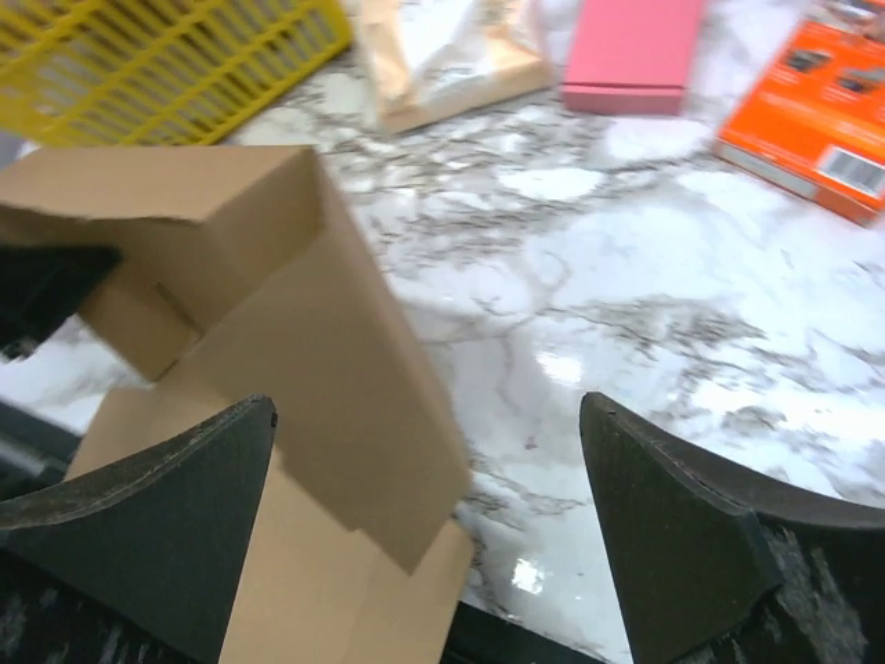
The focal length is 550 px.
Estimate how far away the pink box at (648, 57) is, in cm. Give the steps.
Physical size: about 7.9 cm
Edge pixels: (570, 57), (692, 57)
Apparent size = 692 - 570 = 122 px
Depth = focal length * physical size / apparent size = 550 * 7.9 / 122 = 35.6 cm
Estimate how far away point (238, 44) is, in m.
0.432
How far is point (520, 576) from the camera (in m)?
0.337
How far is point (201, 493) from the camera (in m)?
0.105
